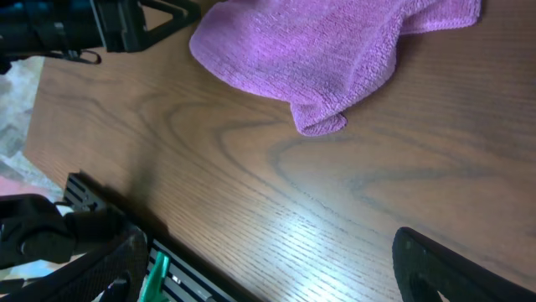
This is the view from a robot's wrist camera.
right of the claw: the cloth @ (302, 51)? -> yes
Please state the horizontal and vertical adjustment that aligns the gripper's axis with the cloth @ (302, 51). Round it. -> 4cm to the right / 4cm up.
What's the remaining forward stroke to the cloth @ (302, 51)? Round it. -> Approx. 25cm.
